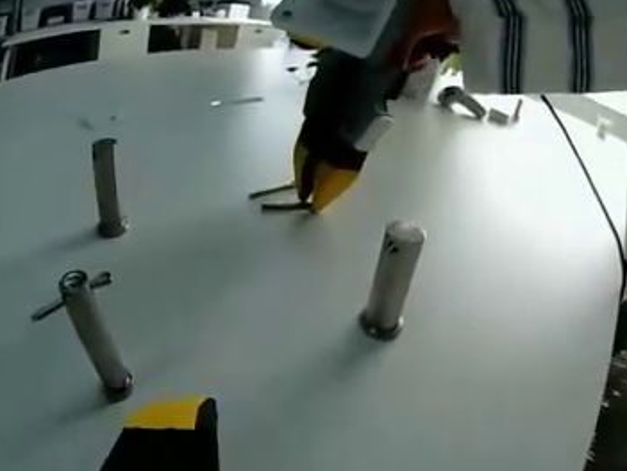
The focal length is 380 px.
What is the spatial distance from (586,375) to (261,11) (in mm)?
4633

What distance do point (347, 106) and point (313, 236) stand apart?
9.9cm

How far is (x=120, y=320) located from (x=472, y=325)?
21.5 centimetres

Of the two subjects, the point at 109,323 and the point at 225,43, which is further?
the point at 225,43

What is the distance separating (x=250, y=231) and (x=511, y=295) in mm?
200

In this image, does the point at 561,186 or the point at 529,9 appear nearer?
the point at 529,9

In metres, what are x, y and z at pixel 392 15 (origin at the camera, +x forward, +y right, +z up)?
(0.199, 0.040, 0.134)

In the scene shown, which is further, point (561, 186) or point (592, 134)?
point (592, 134)

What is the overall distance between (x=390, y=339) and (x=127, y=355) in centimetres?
14.7

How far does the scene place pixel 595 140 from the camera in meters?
1.040

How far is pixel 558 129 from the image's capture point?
3.196ft

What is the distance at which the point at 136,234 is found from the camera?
10.23 inches

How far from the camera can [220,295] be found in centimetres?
22.2

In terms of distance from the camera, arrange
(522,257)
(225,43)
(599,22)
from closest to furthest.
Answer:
1. (599,22)
2. (522,257)
3. (225,43)

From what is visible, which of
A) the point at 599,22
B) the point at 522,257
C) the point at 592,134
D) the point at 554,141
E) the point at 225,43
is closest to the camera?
the point at 599,22

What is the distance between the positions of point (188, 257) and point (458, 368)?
0.600 feet

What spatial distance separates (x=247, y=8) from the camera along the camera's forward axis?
3450 mm

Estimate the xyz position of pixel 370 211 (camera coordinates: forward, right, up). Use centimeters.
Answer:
(33.0, 5.0, 2.1)

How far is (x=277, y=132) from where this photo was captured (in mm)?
468

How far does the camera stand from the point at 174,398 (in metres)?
0.160

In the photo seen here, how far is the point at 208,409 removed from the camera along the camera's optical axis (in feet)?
0.314

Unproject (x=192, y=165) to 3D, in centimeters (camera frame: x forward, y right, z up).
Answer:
(36.3, -12.4, 6.8)

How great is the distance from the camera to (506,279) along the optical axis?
0.268 meters
